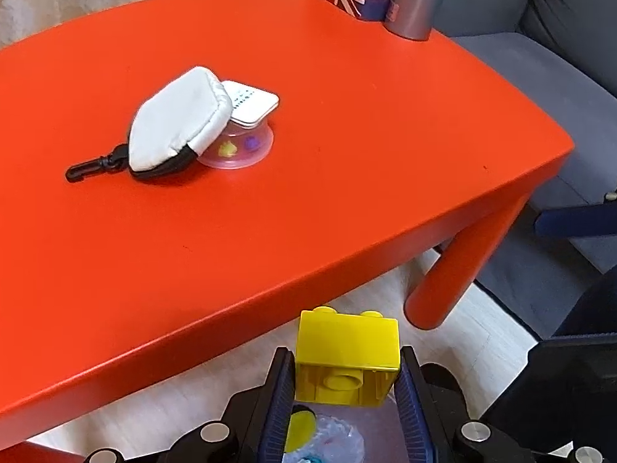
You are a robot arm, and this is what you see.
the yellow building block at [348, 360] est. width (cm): 3.2
